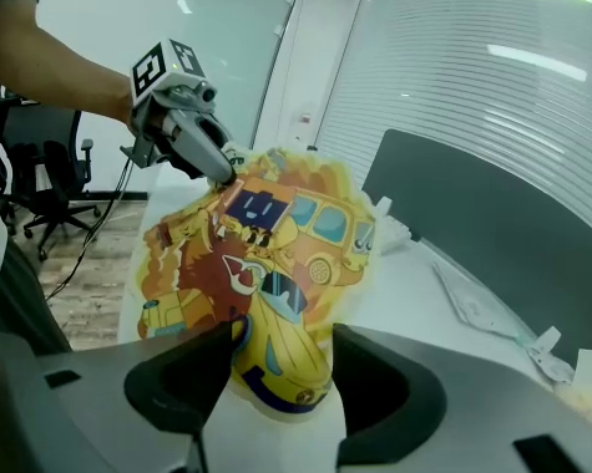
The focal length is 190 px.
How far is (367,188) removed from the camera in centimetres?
59.6

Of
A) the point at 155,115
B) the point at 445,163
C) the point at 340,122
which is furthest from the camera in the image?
the point at 340,122

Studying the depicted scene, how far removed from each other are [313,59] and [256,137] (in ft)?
3.233

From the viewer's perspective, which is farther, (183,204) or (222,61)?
(222,61)

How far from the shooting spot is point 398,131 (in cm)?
48.5

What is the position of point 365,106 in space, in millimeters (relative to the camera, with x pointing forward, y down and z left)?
(605, -485, -270)

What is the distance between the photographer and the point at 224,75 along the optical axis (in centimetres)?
117.1

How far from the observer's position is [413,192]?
1.546 ft

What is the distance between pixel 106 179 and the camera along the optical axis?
1207 mm

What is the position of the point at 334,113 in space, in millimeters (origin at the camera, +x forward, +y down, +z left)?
(732, -535, -177)

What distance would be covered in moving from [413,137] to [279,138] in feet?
5.756

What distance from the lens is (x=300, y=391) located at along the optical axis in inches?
3.50

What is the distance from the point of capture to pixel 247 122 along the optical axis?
145.6 cm

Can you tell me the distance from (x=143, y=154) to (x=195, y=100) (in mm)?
96

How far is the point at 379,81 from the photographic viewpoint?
0.541 metres

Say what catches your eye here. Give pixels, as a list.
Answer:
- office chair [41,176]

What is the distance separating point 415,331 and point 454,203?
14.56 inches

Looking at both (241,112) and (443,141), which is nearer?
(443,141)
